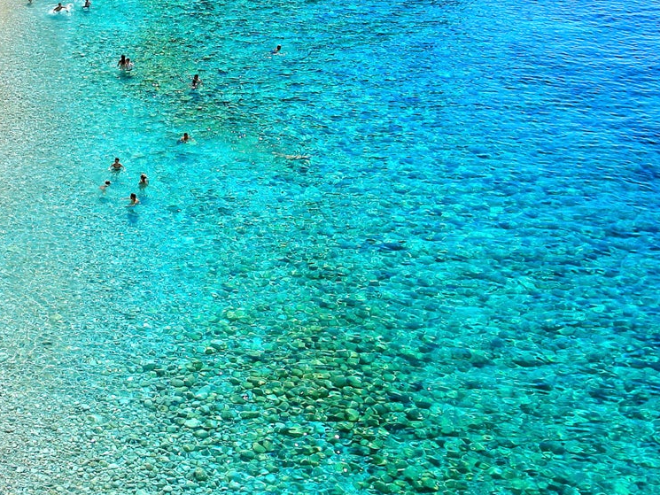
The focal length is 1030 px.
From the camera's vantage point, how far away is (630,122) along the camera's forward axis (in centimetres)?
4687

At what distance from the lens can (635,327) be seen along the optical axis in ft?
110

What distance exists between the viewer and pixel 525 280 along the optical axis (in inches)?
1374

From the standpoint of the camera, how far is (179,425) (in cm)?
2615

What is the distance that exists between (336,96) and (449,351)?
17.6 metres

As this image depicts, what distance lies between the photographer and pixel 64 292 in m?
30.1

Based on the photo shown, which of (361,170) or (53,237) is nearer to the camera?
(53,237)

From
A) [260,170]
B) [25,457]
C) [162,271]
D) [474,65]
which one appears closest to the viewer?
[25,457]

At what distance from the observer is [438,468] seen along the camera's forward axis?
26620 millimetres

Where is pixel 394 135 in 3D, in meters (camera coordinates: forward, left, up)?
(42.83, -2.54, 4.59)

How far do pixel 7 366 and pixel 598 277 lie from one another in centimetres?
1956

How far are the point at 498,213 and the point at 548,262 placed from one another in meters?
3.22

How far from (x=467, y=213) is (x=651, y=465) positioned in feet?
40.8

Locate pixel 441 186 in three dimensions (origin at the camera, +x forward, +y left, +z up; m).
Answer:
(39.64, -4.05, 2.33)

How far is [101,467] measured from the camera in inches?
962

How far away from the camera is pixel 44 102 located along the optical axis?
40794mm

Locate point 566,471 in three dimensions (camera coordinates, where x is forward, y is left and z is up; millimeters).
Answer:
(27424, -5783, -5588)

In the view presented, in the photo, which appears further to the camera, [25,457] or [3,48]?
[3,48]

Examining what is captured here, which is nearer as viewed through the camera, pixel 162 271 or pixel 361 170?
pixel 162 271

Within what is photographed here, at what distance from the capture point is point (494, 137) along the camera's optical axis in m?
44.0

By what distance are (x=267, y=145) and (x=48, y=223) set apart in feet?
34.4

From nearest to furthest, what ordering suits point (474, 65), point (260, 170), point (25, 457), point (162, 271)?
1. point (25, 457)
2. point (162, 271)
3. point (260, 170)
4. point (474, 65)

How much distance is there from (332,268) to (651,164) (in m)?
16.4
